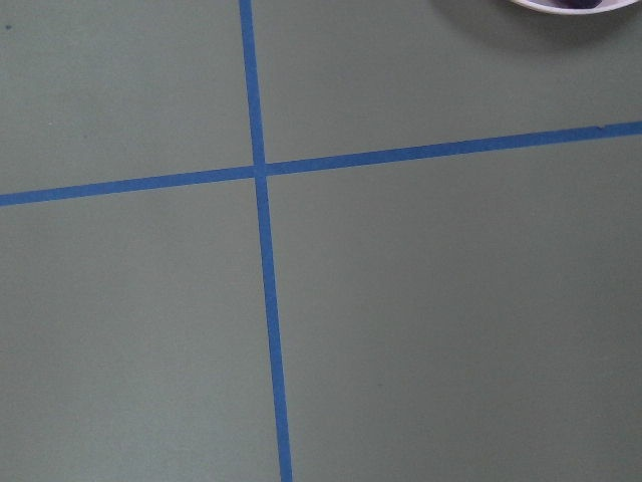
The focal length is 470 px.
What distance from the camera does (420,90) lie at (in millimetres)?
371

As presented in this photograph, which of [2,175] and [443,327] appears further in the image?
[2,175]

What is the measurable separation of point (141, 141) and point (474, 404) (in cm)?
35.1

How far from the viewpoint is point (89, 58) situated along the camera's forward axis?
0.404 m

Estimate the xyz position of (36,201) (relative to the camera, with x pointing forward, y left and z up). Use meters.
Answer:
(0.412, 0.252, 0.037)

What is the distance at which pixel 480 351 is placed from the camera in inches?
14.50

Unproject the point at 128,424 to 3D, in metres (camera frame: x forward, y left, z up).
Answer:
(0.405, 0.167, -0.158)

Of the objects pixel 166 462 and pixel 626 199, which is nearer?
pixel 626 199

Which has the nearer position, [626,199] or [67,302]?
[626,199]

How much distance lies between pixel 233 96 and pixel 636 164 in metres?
0.321

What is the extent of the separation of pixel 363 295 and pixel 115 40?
0.304m

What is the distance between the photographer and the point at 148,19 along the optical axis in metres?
0.397

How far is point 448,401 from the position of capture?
37.2 cm

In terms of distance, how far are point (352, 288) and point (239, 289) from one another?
0.312 feet

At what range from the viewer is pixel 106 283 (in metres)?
0.405

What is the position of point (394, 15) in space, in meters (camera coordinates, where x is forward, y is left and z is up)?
(0.373, -0.059, 0.182)

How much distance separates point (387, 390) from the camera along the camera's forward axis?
37.8 centimetres

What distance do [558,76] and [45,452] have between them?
0.536m

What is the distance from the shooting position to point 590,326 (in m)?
0.358

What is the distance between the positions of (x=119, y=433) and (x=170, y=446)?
0.047m

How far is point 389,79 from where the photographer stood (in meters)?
0.374
